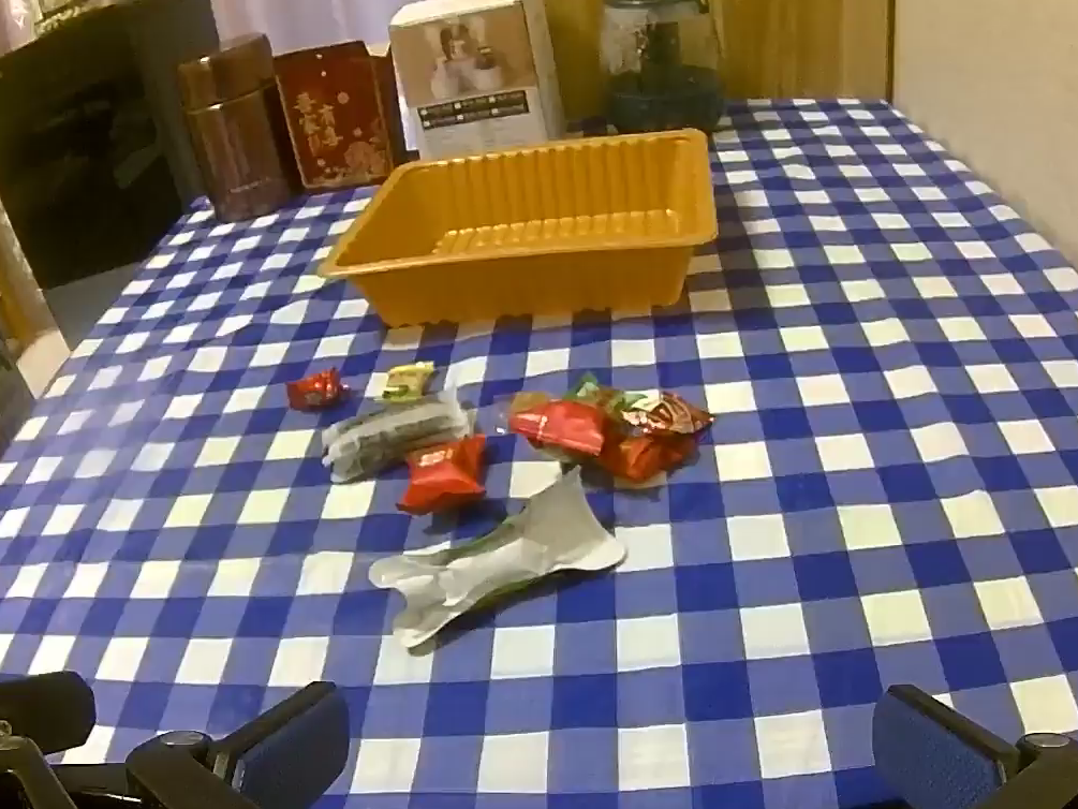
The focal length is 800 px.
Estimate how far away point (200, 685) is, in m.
0.350
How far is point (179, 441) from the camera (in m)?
0.500
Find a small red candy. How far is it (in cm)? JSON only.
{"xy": [324, 387], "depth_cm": 50.2}
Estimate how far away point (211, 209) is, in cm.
83.0
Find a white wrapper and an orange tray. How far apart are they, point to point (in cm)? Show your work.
White wrapper: at (550, 532), depth ≈ 37.8 cm
Orange tray: at (569, 203), depth ≈ 66.3 cm
Gap across the image ≈ 27.1 cm
Depth gap = 66.3 − 37.8 = 28.5 cm
Straight-line distance = √(gap across the image² + depth gap²) = √(27.1² + 28.5²) = 39.3 cm
